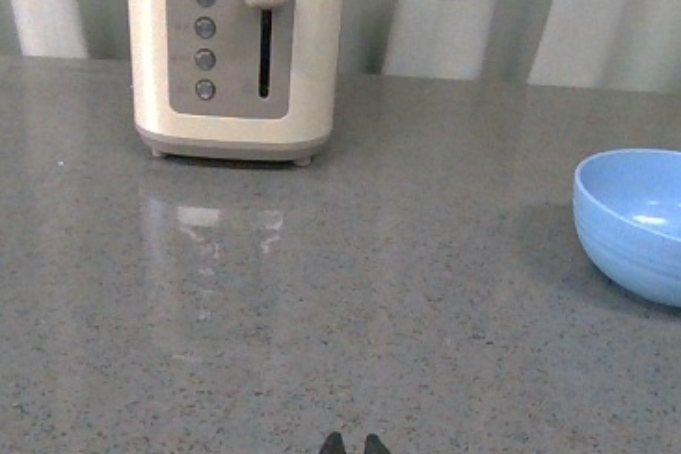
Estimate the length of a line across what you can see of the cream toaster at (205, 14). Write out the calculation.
Real span ≈ 14.1 cm
Opposite edges: (129, 11), (339, 21)
Apparent span = √((339 - 129)² + (21 - 11)²) = 210 px
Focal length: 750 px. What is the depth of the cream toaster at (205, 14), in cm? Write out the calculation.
Depth = focal length · real span / apparent span = 750 · 14.1 / 210 = 50.4 cm
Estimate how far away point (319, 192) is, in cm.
52.8
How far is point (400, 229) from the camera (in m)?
0.48
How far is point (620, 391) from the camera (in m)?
0.35
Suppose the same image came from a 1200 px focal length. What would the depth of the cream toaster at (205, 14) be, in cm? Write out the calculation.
Depth = focal length · real span / apparent span = 1200 · 14.1 / 210 = 80.6 cm
